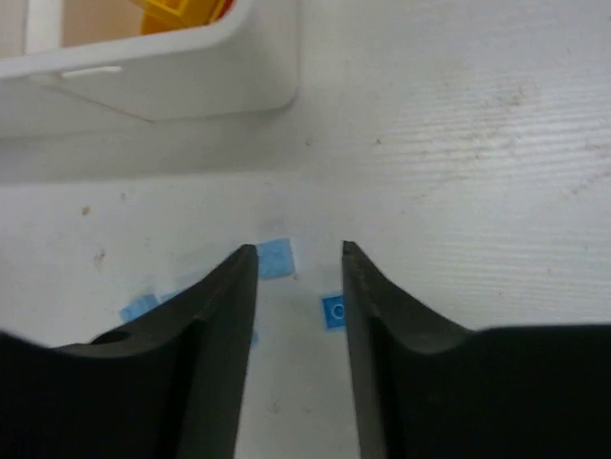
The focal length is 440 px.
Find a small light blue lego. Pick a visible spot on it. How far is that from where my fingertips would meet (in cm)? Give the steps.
Where the fingertips would meet: pixel (298, 252), depth ≈ 14.9 cm
Small light blue lego: pixel (276, 262), depth ≈ 19.7 cm
Forward = object depth − fingertip depth = 19.7 − 14.9 = 4.8 cm
Right of the fingertips ≈ -1.2 cm
Down from the fingertips ≈ 1.0 cm
Total distance = √(forward² + right² + down²) = √(4.8² + (-1.2)² + 1.0²) = 5.0 cm
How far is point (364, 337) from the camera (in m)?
0.084
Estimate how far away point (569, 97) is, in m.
0.183
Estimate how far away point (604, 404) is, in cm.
3.0
